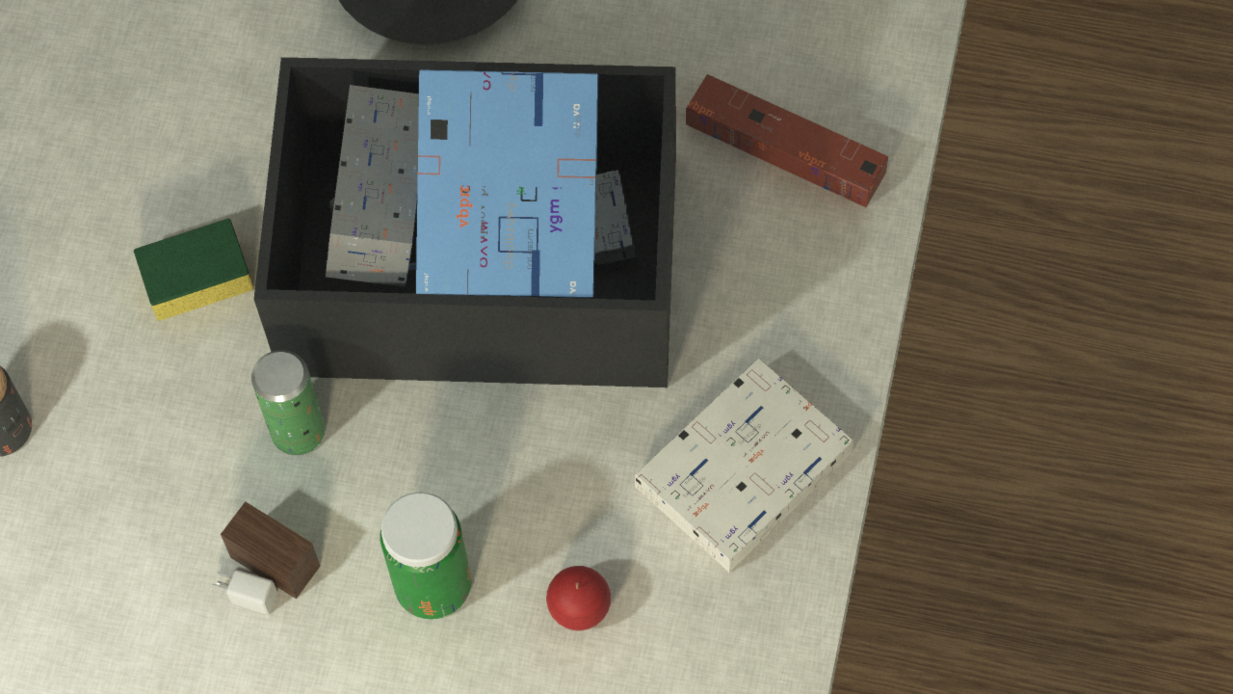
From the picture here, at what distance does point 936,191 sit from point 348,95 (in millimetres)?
1012

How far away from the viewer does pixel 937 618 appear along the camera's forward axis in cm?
312.0

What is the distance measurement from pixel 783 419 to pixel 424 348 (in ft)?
1.15

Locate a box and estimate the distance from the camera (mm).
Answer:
(744,464), 2519 mm

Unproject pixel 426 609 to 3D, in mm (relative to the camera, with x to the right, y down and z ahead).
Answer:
(-176, 243, 2464)

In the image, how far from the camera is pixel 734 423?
2537mm

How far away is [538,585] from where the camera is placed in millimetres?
2505

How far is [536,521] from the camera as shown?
253.3cm

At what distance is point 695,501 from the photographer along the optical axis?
2504mm

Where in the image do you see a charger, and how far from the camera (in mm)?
(249,591), 2473 mm

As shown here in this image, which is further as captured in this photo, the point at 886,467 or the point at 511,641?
the point at 886,467

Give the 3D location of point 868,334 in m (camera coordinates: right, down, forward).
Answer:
(0.247, -0.012, 2.609)

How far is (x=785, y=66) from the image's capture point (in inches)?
107.94

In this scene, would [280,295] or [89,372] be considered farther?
[89,372]

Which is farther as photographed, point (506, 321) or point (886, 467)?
point (886, 467)

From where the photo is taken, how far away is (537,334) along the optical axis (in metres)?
2.49

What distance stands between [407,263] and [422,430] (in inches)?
7.70

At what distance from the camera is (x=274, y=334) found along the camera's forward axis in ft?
8.27

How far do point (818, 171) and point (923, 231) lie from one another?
0.71 m
